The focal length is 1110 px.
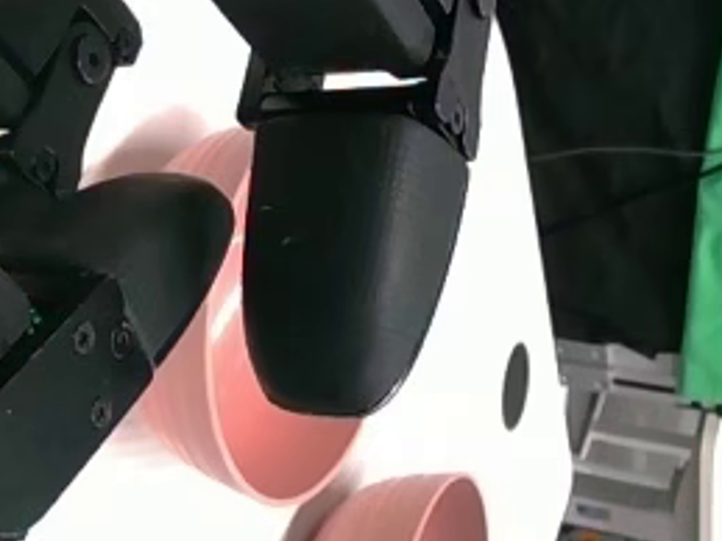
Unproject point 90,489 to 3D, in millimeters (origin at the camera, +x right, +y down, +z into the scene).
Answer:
(-83, 67, 345)

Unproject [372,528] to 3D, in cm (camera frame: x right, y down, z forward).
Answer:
(0.4, 10.6, 47.1)

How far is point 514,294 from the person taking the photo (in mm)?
732

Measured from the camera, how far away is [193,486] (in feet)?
1.32

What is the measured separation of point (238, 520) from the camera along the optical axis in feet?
1.42

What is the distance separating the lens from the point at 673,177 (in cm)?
104.0

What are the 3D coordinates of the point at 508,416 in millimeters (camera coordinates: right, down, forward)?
(97, 96, 744)

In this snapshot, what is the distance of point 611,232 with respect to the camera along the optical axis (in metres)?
1.11

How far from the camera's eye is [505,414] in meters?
0.74

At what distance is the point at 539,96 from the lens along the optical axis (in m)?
1.02

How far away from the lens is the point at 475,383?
67.6 cm

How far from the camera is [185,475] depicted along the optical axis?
1.295 feet
